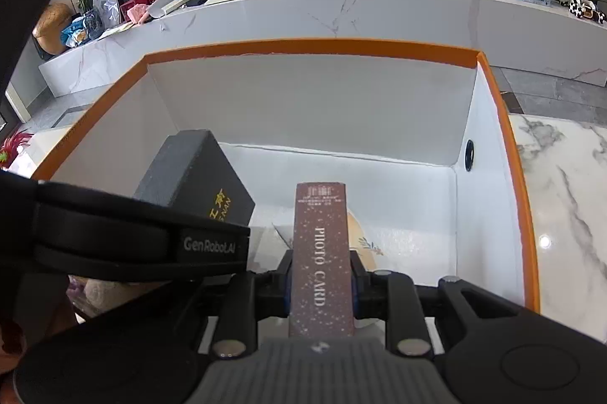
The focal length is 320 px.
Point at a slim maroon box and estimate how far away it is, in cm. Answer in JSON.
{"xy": [321, 257], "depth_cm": 11.0}
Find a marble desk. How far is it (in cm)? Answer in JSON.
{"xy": [578, 193], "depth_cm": 23.1}
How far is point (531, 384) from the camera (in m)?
0.04
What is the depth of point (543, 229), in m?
0.21
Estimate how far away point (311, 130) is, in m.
0.28
